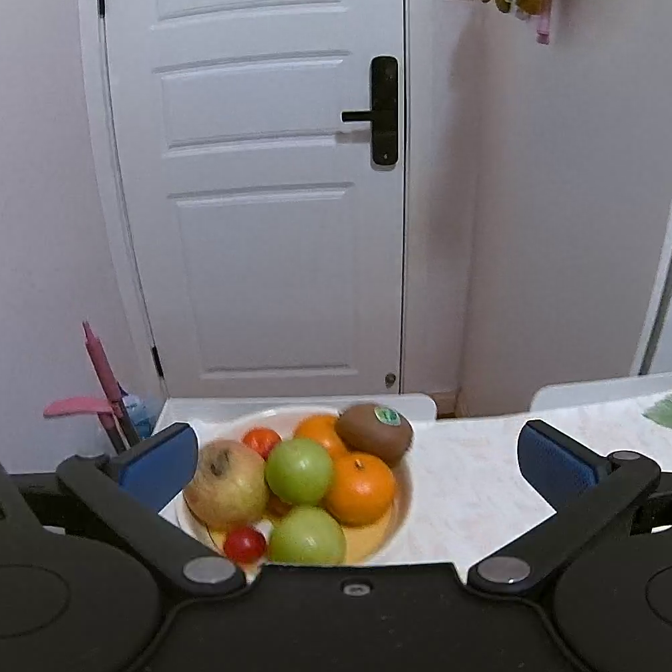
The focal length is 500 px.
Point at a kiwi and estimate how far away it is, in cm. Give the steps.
Position in the image: (369, 427)
Endpoints: (340, 415), (410, 445)
Apparent size = √((410 - 340)² + (445 - 415)²) = 76 px
Physical size ≈ 6.3 cm
Distance from the camera = focal length · physical size / apparent size = 500 · 6.3 / 76 = 41.4 cm
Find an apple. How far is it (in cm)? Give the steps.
Position in the image: (298, 473)
Endpoints: (268, 458), (330, 483)
Apparent size = √((330 - 268)² + (483 - 458)²) = 67 px
Physical size ≈ 4.9 cm
Distance from the camera = focal length · physical size / apparent size = 500 · 4.9 / 67 = 36.6 cm
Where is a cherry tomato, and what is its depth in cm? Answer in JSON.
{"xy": [243, 545], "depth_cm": 33.3}
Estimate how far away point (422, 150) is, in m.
1.21
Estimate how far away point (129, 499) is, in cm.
7.6
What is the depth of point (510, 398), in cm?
110.0
